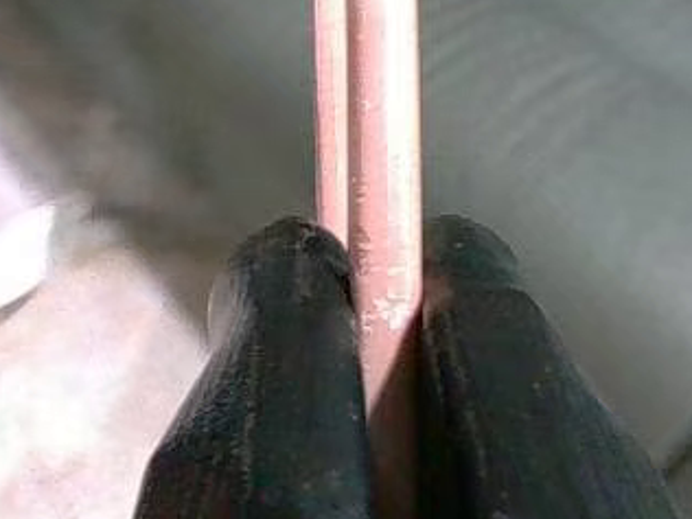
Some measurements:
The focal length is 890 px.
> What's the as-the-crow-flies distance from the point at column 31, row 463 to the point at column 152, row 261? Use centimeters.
They're about 25 centimeters apart.
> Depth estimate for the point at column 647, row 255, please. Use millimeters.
About 501 millimeters.
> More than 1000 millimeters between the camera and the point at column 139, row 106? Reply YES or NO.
NO
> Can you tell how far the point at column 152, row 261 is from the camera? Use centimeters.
It's about 97 centimeters away.
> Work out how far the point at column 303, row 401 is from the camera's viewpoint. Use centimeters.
Estimated at 6 centimeters.
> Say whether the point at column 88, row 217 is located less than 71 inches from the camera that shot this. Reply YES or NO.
YES
